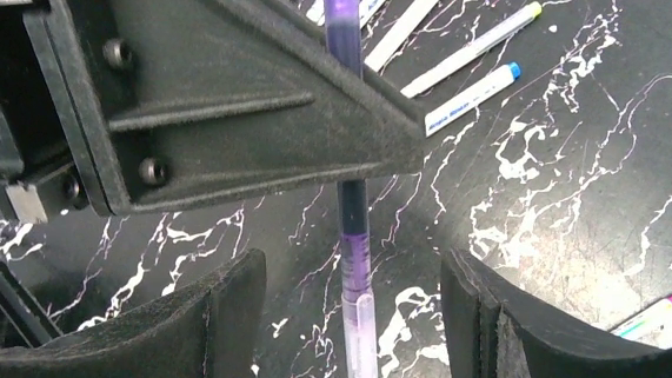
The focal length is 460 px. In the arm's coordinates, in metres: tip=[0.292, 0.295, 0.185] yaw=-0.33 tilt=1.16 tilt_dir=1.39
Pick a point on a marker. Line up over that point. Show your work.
Marker: at (500, 77)
Going straight down, the gripper lands at: (352, 256)
Offset right in the image ~ 0.050 m
Offset up in the image ~ 0.138 m
Image right, in the arm's axes = (cos(yaw), sin(yaw)) = (cos(-0.33), sin(-0.33)) = (0.946, -0.324)
Image up, in the arm's axes = (-sin(yaw), cos(yaw)) = (0.324, 0.946)
Move = offset right * image right + offset up * image up = 0.050 * (0.946, -0.324) + 0.138 * (0.324, 0.946) = (0.092, 0.114) m
Goal = tip + move = (0.292, 0.295) + (0.092, 0.114) = (0.384, 0.409) m
Length of the move = sqrt(0.092**2 + 0.114**2) = 0.146 m
Already lined up (within 0.02 m)? 0.146 >= 0.02, so no
